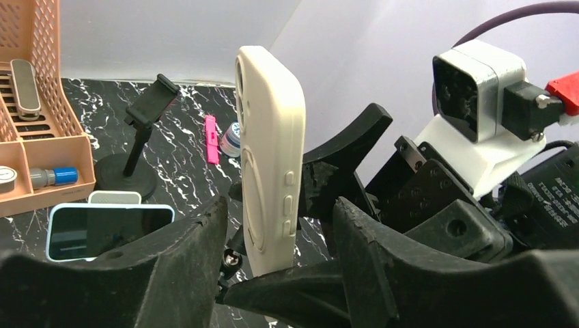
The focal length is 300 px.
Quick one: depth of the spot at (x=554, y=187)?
It's about 0.166 meters away.
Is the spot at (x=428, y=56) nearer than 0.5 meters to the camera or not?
no
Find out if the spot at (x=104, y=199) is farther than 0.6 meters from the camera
no
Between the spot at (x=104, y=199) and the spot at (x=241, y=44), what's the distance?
Approximately 0.662 meters.
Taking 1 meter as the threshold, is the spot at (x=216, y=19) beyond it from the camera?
no
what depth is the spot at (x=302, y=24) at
It's 0.892 meters away.
